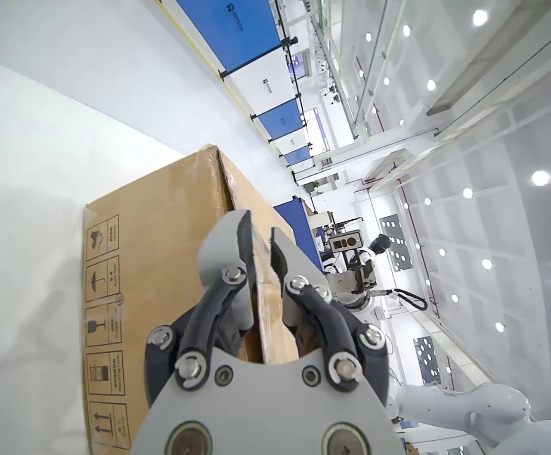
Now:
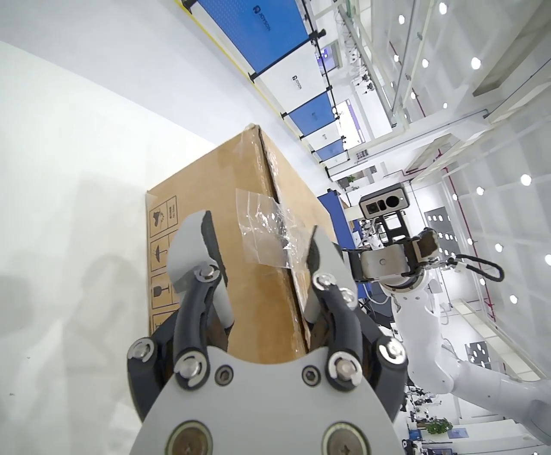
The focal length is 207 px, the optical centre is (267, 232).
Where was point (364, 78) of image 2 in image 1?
[331, 89]
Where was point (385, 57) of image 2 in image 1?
[352, 71]
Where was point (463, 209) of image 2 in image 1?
[412, 217]
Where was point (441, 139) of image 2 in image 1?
[397, 153]
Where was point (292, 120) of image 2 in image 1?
[261, 123]
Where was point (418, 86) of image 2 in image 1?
[379, 102]
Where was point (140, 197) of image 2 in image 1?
[77, 212]
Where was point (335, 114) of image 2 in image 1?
[303, 121]
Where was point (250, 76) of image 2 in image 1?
[220, 73]
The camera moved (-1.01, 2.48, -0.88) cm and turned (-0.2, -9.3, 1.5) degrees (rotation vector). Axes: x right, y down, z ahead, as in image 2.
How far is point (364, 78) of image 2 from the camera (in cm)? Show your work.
Match in image 1: (331, 89)
Lens distortion: too large to triangulate
Depth ≈ 555.0 cm
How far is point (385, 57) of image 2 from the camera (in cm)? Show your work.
Match in image 1: (352, 71)
Lens distortion: too large to triangulate
Depth ≈ 551.2 cm
